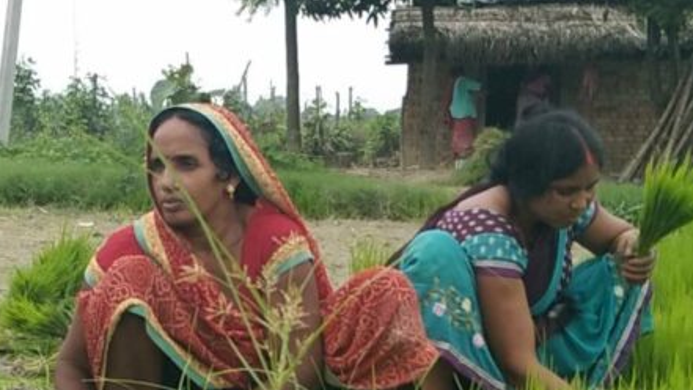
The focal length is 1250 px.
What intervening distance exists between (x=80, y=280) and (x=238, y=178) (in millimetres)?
1870

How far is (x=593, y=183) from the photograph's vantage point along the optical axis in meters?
3.16

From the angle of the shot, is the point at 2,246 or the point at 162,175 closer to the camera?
the point at 162,175

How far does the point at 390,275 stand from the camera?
112 inches

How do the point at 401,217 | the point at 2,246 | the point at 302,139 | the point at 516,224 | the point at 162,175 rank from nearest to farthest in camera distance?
the point at 162,175 < the point at 516,224 < the point at 2,246 < the point at 401,217 < the point at 302,139

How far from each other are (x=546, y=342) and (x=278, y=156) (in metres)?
11.2

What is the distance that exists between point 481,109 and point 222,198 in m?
17.2

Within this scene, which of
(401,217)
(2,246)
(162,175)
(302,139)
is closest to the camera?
(162,175)

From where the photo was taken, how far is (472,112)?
18.9 meters

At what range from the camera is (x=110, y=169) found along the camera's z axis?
12.0 meters

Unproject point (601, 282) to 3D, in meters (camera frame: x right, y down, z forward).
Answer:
(0.66, 0.23, 3.41)

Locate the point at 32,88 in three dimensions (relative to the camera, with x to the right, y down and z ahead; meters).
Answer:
(-5.55, -1.89, 21.77)

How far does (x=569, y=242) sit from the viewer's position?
11.3 feet

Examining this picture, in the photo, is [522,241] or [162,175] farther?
[522,241]

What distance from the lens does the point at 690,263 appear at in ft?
17.1

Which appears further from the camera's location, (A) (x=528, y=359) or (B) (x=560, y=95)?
(B) (x=560, y=95)

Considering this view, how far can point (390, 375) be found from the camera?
2807mm

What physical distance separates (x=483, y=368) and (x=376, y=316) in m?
0.41

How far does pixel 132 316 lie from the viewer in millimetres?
2772

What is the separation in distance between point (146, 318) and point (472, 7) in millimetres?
16663

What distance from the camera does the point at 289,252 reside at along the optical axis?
2828 millimetres

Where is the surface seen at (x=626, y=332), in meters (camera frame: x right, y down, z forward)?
(0.72, 0.36, 3.38)
